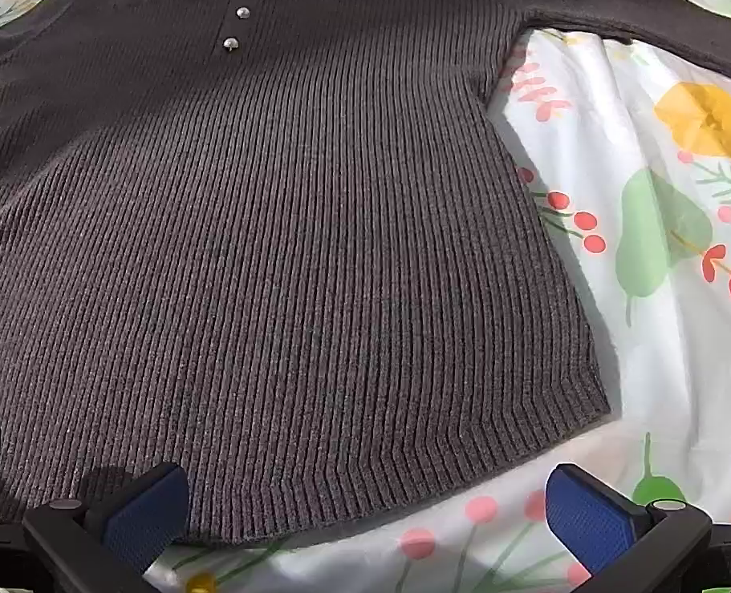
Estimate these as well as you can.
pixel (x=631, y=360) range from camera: 0.234 metres
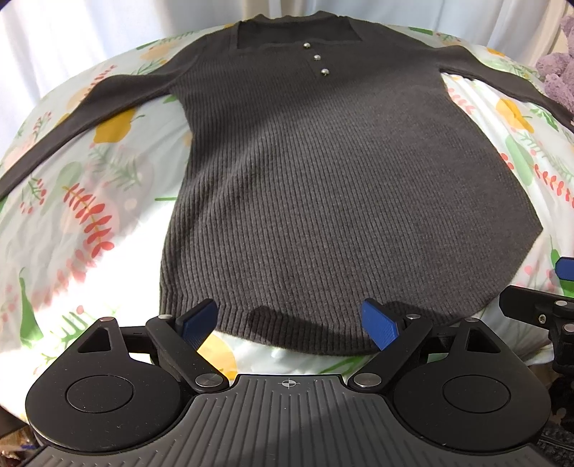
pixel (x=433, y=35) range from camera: 0.396 metres
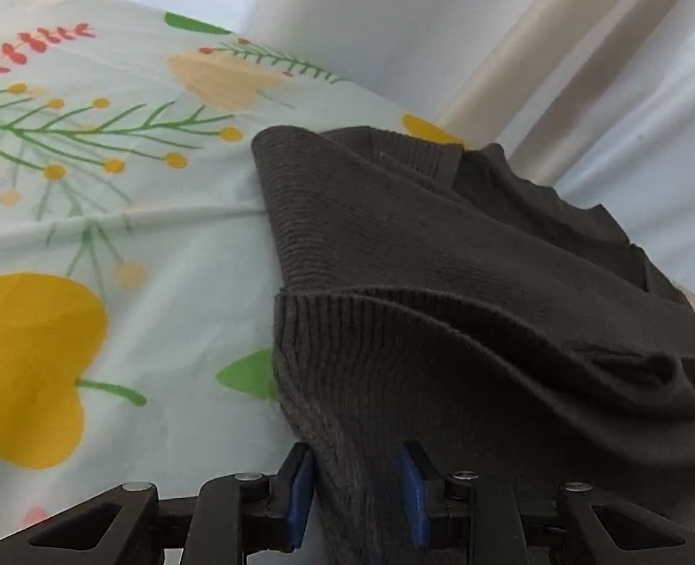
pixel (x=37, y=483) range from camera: 0.127 metres
